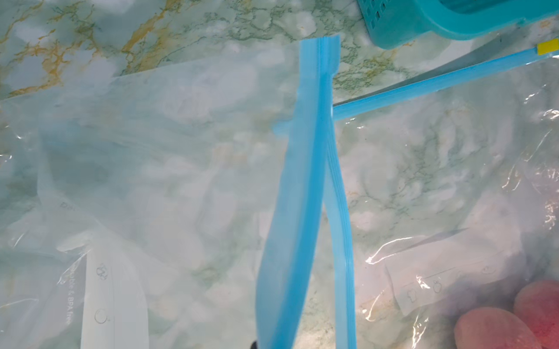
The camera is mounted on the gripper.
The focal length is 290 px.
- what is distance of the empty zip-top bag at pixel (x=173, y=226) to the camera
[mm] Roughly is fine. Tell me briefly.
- Somewhere near 239 mm.
